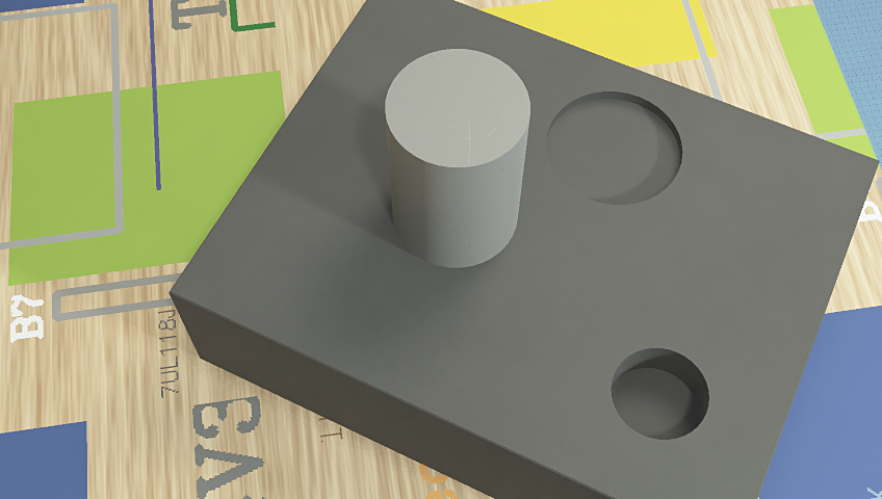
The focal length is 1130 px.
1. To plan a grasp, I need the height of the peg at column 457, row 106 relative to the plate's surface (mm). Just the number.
60
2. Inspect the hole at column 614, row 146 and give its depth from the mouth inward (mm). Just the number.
4
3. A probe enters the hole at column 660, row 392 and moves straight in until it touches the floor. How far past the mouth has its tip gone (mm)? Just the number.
16
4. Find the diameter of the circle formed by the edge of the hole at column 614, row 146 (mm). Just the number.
47
